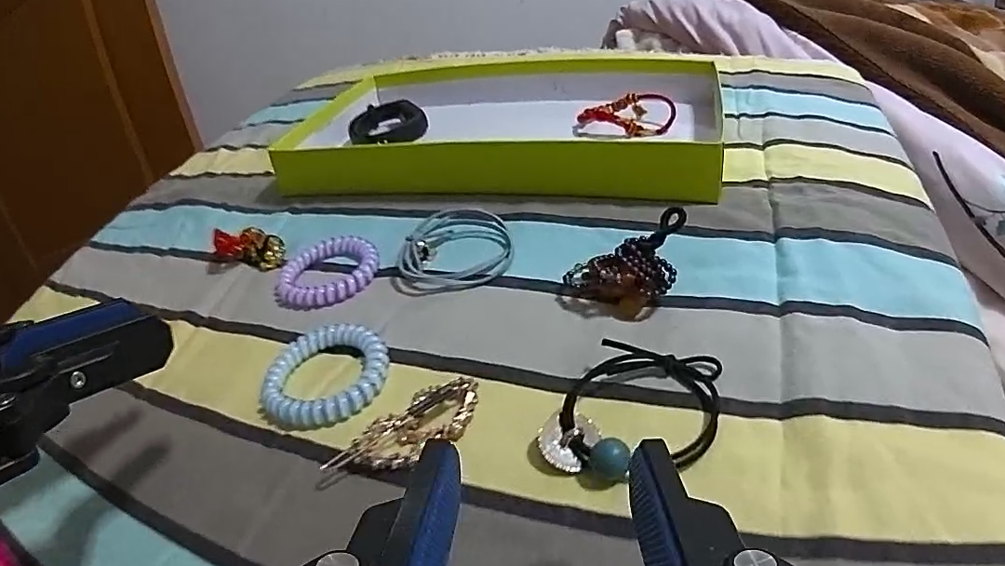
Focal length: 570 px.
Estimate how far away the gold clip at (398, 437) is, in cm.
20.2
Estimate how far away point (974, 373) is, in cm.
17.5
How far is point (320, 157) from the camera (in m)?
0.323
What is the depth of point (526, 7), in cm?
129.5
